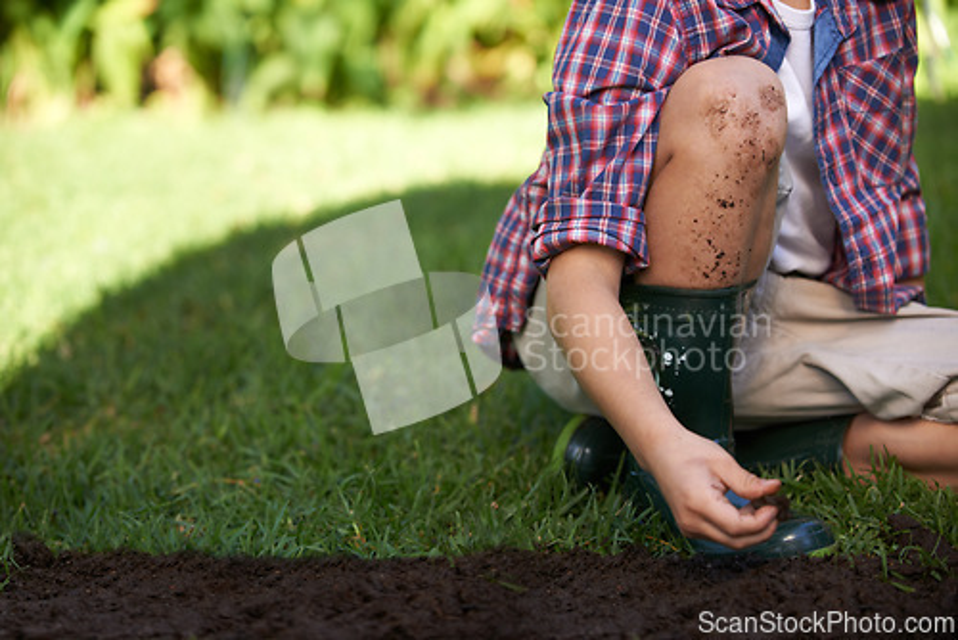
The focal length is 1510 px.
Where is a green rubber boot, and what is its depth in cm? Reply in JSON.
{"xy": [702, 393], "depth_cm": 119.2}
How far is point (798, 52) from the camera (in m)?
1.271
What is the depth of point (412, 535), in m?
1.226
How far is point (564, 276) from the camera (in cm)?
113.9
